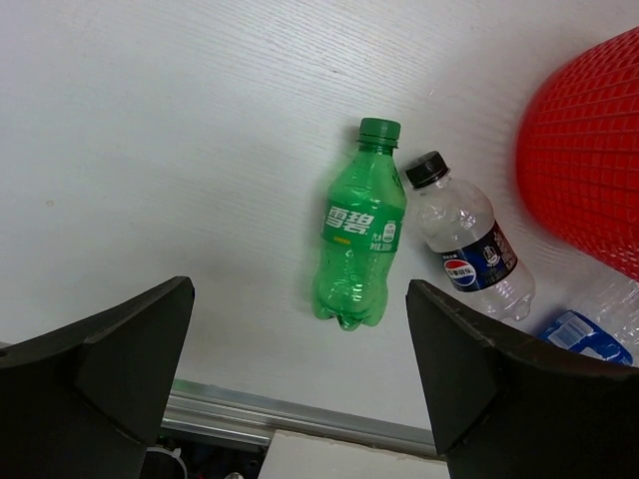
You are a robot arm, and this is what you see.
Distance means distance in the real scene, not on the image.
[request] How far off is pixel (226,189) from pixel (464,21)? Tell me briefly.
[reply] Around 0.230 meters, point to point.
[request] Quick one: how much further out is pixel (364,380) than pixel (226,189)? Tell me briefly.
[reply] Approximately 0.064 meters.
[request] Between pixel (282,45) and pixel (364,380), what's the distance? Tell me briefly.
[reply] It comes to 0.303 meters.
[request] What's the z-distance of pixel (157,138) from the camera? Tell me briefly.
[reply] About 0.298 meters.
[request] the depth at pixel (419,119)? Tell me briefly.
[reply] Looks like 0.320 meters.
